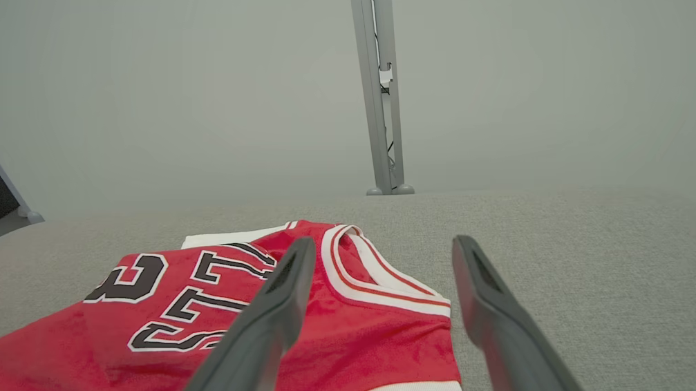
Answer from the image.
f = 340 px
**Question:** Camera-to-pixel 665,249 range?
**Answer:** That's 29.3 centimeters.

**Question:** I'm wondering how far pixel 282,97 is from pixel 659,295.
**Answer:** ~68.3 centimeters

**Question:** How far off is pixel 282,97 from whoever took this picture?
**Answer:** Roughly 73.2 centimeters.

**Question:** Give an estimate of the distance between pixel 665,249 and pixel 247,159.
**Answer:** Around 75.4 centimeters, point to point.

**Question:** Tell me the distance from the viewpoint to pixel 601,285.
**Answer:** I'd estimate 26.5 centimeters.

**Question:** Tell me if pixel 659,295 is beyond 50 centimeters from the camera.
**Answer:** No

